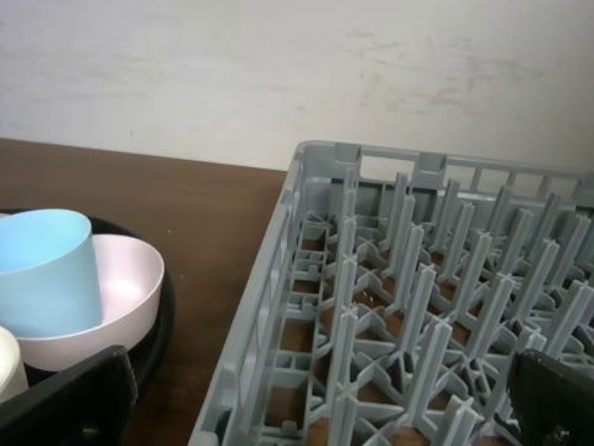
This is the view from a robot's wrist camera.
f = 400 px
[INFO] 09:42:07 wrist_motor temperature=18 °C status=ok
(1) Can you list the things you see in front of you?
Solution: I see a pegged plastic rack, a cup, a bowl, part of another pale item, a dark round tray or plate, a table, a wall and parts of my gripper.
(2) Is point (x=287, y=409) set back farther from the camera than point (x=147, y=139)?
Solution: nope
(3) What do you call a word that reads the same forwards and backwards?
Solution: A word that reads the same in both directions is called a palindrome.
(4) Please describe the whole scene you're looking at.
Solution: A plastic rack with rows of upright pegs stands empty on a brown tabletop, on the right. On the left, a cup rests in a bowl on something dark and round, with another pale item at the edge. A plain, slightly marked wall is behind them, and my gripper's dark fingers show at the lower corners.
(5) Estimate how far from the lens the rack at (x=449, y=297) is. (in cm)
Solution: 37 centimetres
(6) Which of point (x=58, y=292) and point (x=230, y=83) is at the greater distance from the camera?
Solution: point (x=230, y=83)
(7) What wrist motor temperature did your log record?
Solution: 18 °C
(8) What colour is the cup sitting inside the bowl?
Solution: Light blue
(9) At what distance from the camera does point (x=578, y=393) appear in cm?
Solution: 7 centimetres
